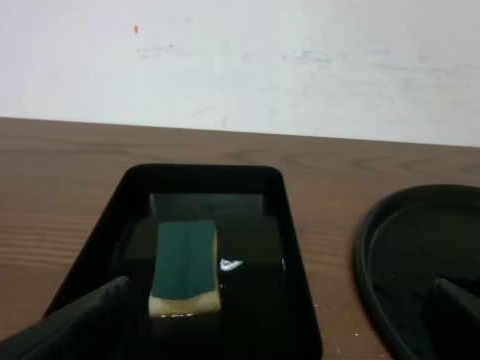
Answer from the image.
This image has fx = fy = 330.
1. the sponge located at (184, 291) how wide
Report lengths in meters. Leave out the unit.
0.053
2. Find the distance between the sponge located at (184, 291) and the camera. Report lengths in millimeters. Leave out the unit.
268
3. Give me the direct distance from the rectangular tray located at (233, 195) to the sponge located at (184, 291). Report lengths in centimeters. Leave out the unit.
17.8
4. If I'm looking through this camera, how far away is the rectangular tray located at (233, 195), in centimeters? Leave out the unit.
43.0
